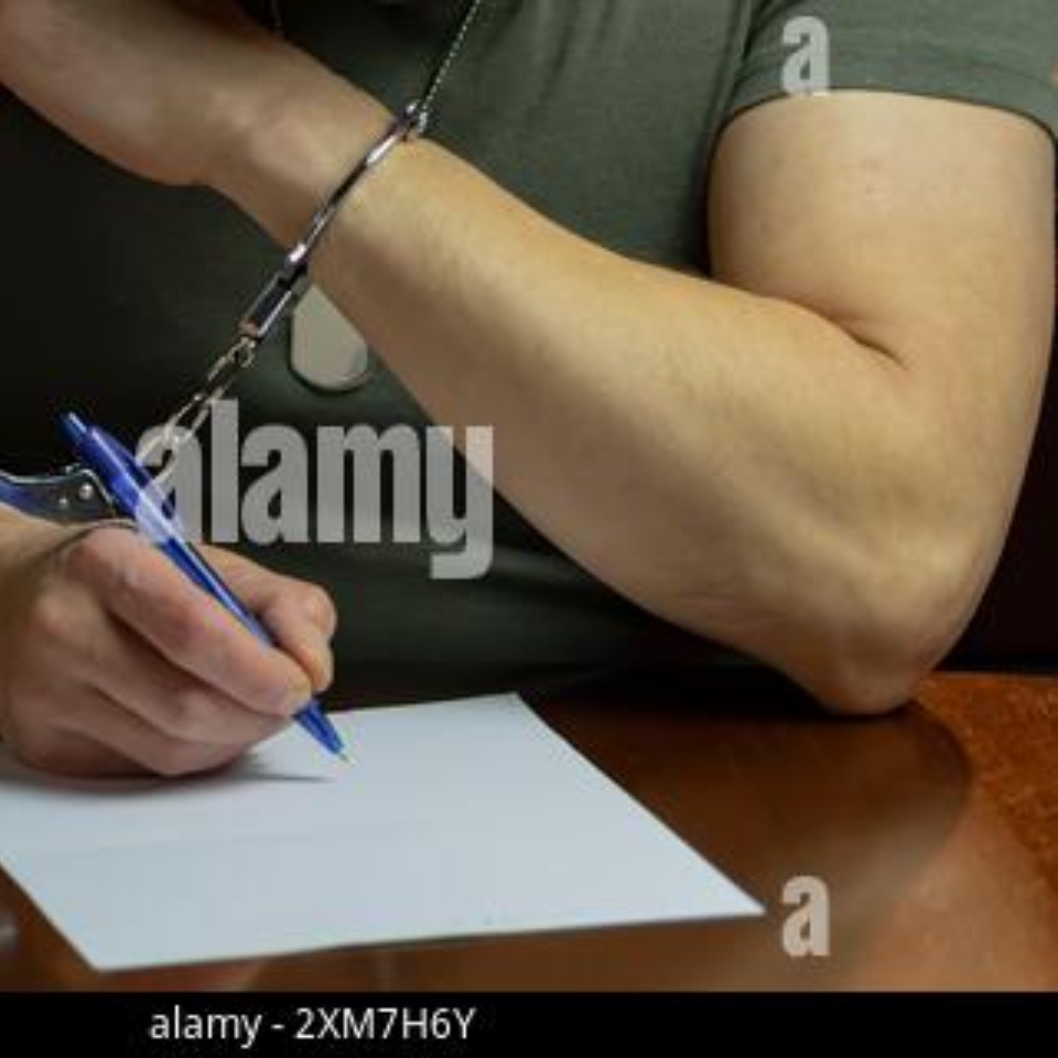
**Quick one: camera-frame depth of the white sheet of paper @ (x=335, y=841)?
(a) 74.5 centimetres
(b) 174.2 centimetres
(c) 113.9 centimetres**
c

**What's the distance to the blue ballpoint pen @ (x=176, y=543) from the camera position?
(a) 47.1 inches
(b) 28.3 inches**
a

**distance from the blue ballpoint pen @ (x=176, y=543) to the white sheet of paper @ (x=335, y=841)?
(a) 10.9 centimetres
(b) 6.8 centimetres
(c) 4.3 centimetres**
a

